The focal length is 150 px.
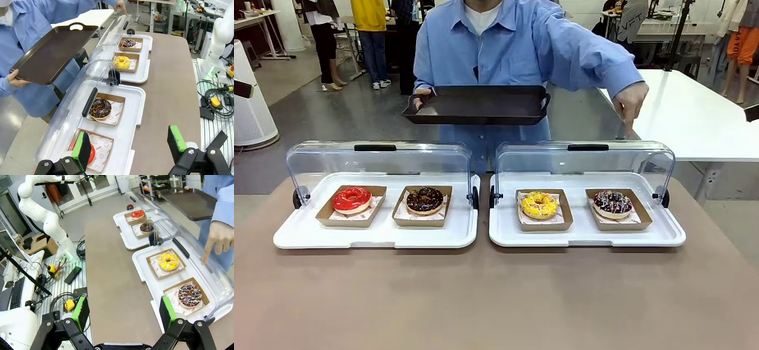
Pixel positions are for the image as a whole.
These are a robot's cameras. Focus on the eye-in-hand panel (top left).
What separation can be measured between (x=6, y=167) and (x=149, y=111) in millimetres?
1564

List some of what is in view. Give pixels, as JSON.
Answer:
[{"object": "red donut", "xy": [92, 154]}]

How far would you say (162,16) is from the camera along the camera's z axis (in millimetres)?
2617

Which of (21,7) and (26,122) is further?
(26,122)

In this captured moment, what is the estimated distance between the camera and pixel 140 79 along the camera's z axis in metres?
0.674

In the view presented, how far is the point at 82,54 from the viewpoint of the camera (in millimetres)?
1764

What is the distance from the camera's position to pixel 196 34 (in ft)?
8.093

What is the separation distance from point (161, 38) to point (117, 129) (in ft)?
2.441

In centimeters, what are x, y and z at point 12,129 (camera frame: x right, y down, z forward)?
(-123.6, 48.9, 134.2)

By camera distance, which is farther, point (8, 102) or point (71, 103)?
point (8, 102)

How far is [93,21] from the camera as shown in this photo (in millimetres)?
1250

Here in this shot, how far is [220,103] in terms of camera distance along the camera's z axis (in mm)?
703

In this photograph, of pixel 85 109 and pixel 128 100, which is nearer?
pixel 85 109

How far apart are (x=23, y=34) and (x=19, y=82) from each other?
22.3cm

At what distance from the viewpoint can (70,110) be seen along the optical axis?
0.577m

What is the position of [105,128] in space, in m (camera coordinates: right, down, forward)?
(-0.042, 0.153, 0.531)

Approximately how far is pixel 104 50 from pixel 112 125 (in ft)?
1.003

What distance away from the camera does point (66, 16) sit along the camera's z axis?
2.107 feet
